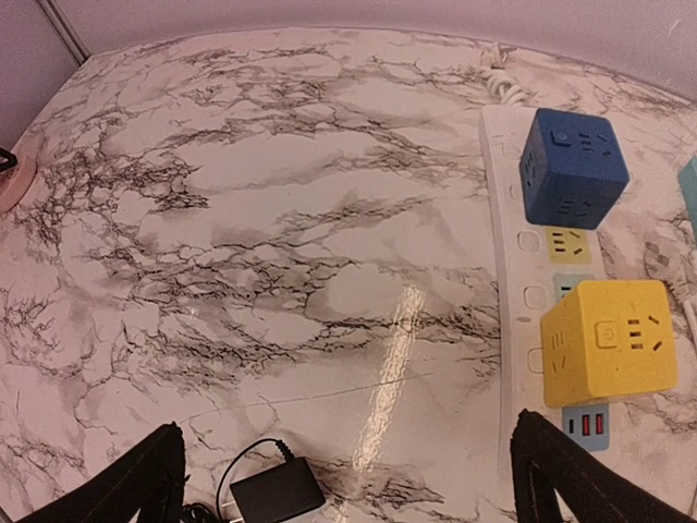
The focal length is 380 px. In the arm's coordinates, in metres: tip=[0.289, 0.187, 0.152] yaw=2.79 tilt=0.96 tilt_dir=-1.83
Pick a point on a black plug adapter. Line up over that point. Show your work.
Black plug adapter: pixel (281, 493)
Going straight down, the gripper lands at: (373, 447)
Gap right in the picture ≈ -0.055 m
Gap up in the picture ≈ -0.029 m
Picture right, in the arm's axes = (cos(yaw), sin(yaw)) = (cos(2.79), sin(2.79)) = (-0.939, 0.344)
Picture up, in the arm's axes = (-sin(yaw), cos(yaw)) = (-0.344, -0.939)
Move = gap right * picture right + gap up * picture up = -0.055 * (-0.939, 0.344) + (-0.029) * (-0.344, -0.939) = (0.062, 0.008) m
Target = tip + move = (0.289, 0.187) + (0.062, 0.008) = (0.351, 0.195) m
Length of the move = sqrt(0.062^2 + 0.008^2) = 0.063 m
Already lined up (within 0.02 m)? 0.063 >= 0.02, so no
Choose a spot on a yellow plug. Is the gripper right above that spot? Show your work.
Yellow plug: pixel (608, 345)
Going straight down, the gripper lands at: (373, 447)
Gap right in the picture ≈ 0.118 m
Gap up in the picture ≈ 0.032 m
Picture right, in the arm's axes = (cos(yaw), sin(yaw)) = (cos(2.79), sin(2.79)) = (-0.939, 0.344)
Picture up, in the arm's axes = (-sin(yaw), cos(yaw)) = (-0.344, -0.939)
Move = gap right * picture right + gap up * picture up = 0.118 * (-0.939, 0.344) + 0.032 * (-0.344, -0.939) = (-0.122, 0.011) m
Target = tip + move = (0.289, 0.187) + (-0.122, 0.011) = (0.167, 0.198) m
Length of the move = sqrt((-0.122)^2 + 0.011^2) = 0.122 m
Lined up (within 0.02 m)? 0.122 >= 0.02, so no
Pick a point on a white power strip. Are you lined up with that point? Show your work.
White power strip: pixel (536, 264)
Going straight down, the gripper lands at: (373, 447)
Gap right in the picture ≈ 0.117 m
Gap up in the picture ≈ 0.107 m
Picture right, in the arm's axes = (cos(yaw), sin(yaw)) = (cos(2.79), sin(2.79)) = (-0.939, 0.344)
Picture up, in the arm's axes = (-sin(yaw), cos(yaw)) = (-0.344, -0.939)
Move = gap right * picture right + gap up * picture up = 0.117 * (-0.939, 0.344) + 0.107 * (-0.344, -0.939) = (-0.147, -0.060) m
Target = tip + move = (0.289, 0.187) + (-0.147, -0.060) = (0.142, 0.127) m
Length of the move = sqrt((-0.147)^2 + (-0.060)^2) = 0.159 m
Lined up (within 0.02 m)? 0.159 >= 0.02, so no
